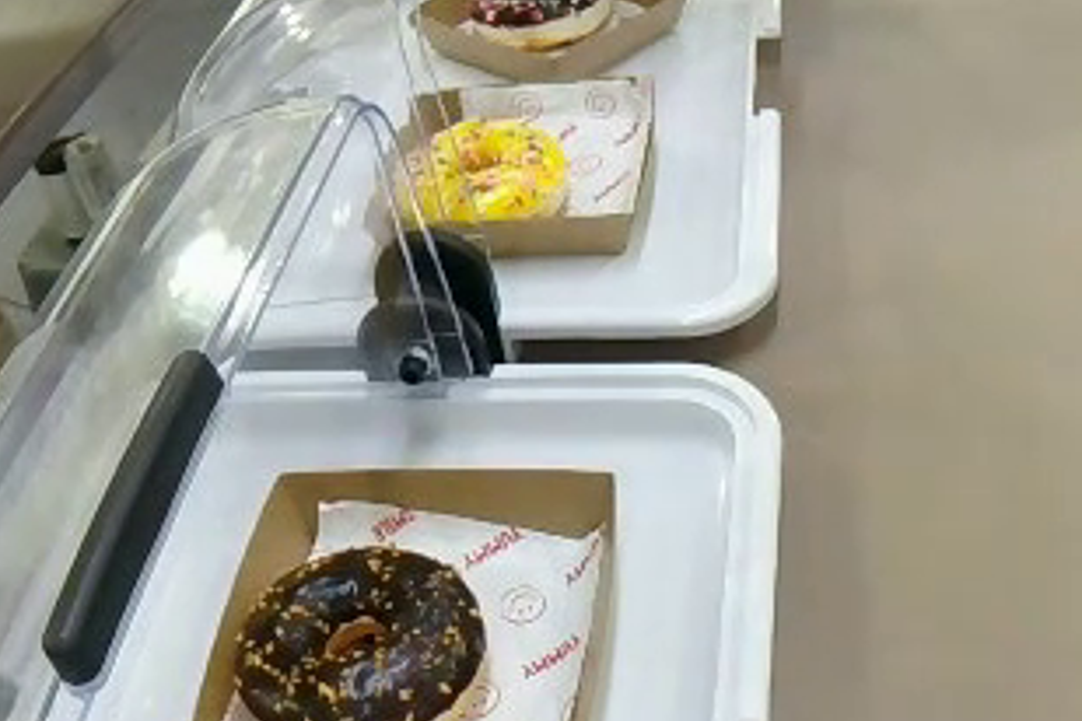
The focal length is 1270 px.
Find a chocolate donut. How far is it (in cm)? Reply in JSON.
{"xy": [362, 649], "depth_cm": 45.1}
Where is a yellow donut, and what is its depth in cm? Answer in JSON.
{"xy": [495, 169], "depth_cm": 65.1}
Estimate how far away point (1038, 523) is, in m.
0.495
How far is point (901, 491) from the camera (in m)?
0.514
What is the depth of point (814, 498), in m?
0.517
